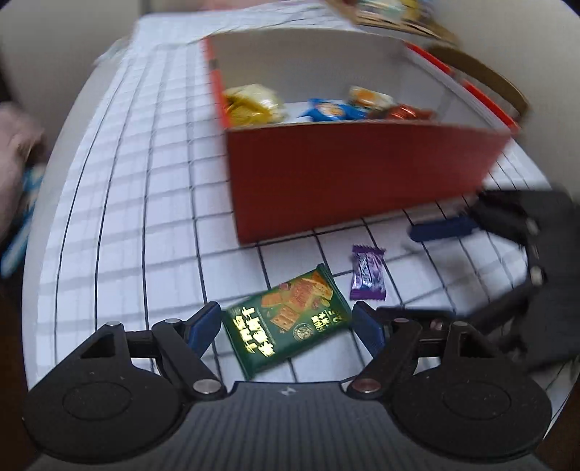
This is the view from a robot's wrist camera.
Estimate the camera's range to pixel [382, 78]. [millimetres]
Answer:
Its depth is about 327 mm.
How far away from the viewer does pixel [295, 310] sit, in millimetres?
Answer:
It's roughly 173 mm from the lens.
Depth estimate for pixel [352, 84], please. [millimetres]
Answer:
I'd estimate 328 mm.
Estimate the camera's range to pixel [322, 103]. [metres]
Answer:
It's about 0.272 m away.
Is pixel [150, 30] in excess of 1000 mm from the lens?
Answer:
no
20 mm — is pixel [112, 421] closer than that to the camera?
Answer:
no
